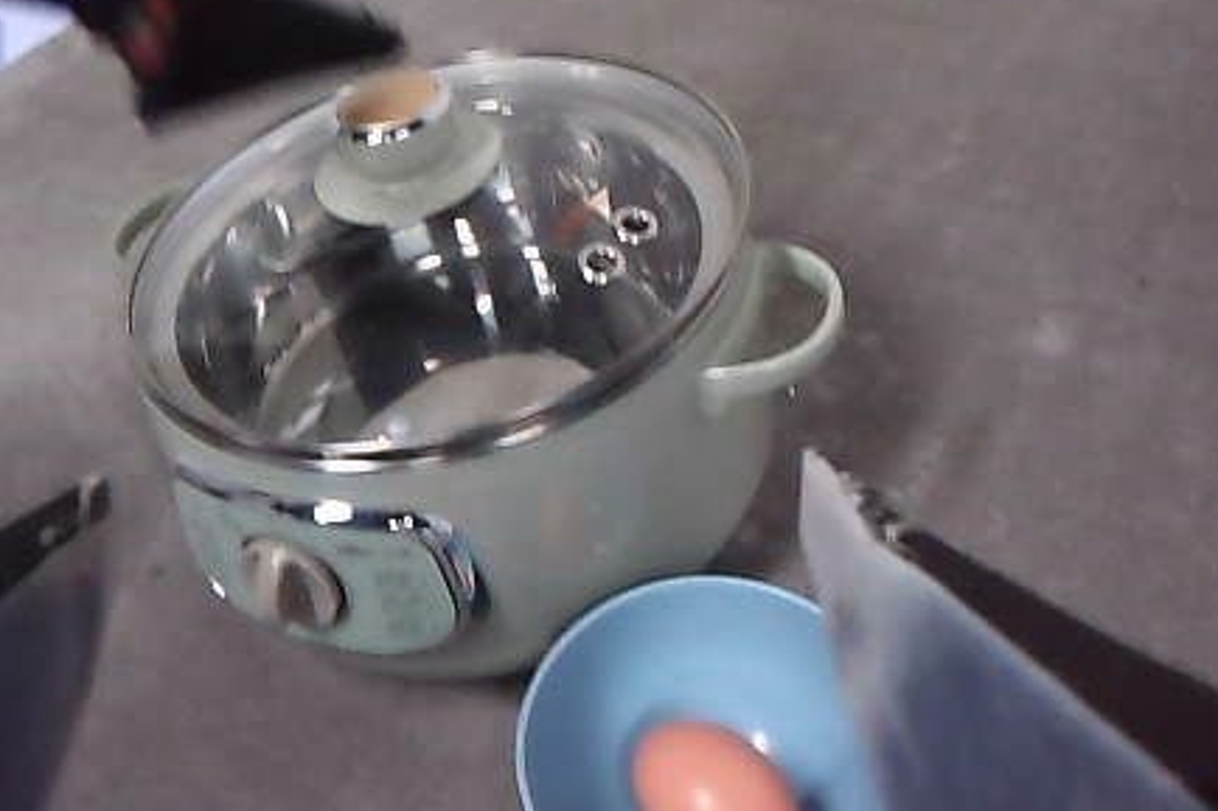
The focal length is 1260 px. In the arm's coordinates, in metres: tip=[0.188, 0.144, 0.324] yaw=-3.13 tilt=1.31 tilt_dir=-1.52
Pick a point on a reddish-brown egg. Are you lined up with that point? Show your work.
Reddish-brown egg: pixel (719, 801)
Where the gripper would land if lowered straight down: below the picture
Error right in the picture ≈ 0.039 m
Error up in the picture ≈ 0.125 m
Picture right, in the arm's axes = (cos(yaw), sin(yaw)) = (cos(-3.13), sin(-3.13)) = (-1.000, -0.012)
Picture up, in the arm's axes = (-sin(yaw), cos(yaw)) = (0.012, -1.000)
Move = error right × picture right + error up × picture up = 0.039 × (-1.000, -0.012) + 0.125 × (0.012, -1.000) = (-0.037, -0.125) m
New position = tip + move = (0.188, 0.144) + (-0.037, -0.125) = (0.151, 0.019) m
Length of the move = √((-0.037)² + (-0.125)²) = 0.130 m
Lined up (within 0.02 m)? 0.130 ≥ 0.02, so no
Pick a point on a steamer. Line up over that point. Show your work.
Steamer: pixel (587, 500)
Where the gripper would land if lowered straight down: below the picture
Error right in the picture ≈ 0.009 m
Error up in the picture ≈ 0.193 m
Picture right, in the arm's axes = (cos(yaw), sin(yaw)) = (cos(-3.13), sin(-3.13)) = (-1.000, -0.012)
Picture up, in the arm's axes = (-sin(yaw), cos(yaw)) = (0.012, -1.000)
Move = error right × picture right + error up × picture up = 0.009 × (-1.000, -0.012) + 0.193 × (0.012, -1.000) = (-0.007, -0.193) m
New position = tip + move = (0.188, 0.144) + (-0.007, -0.193) = (0.181, -0.049) m
Length of the move = √((-0.007)² + (-0.193)²) = 0.193 m
Already lined up (within 0.02 m)? 0.193 ≥ 0.02, so no
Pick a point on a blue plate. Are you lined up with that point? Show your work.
Blue plate: pixel (576, 719)
Where the gripper would land if lowered straight down: below the picture
Error right in the picture ≈ -0.002 m
Error up in the picture ≈ 0.157 m
Picture right, in the arm's axes = (cos(yaw), sin(yaw)) = (cos(-3.13), sin(-3.13)) = (-1.000, -0.012)
Picture up, in the arm's axes = (-sin(yaw), cos(yaw)) = (0.012, -1.000)
Move = error right × picture right + error up × picture up = -0.002 × (-1.000, -0.012) + 0.157 × (0.012, -1.000) = (0.004, -0.157) m
New position = tip + move = (0.188, 0.144) + (0.004, -0.157) = (0.192, -0.013) m
Length of the move = √(0.004² + (-0.157)²) = 0.157 m
Lined up (within 0.02 m)? 0.157 ≥ 0.02, so no
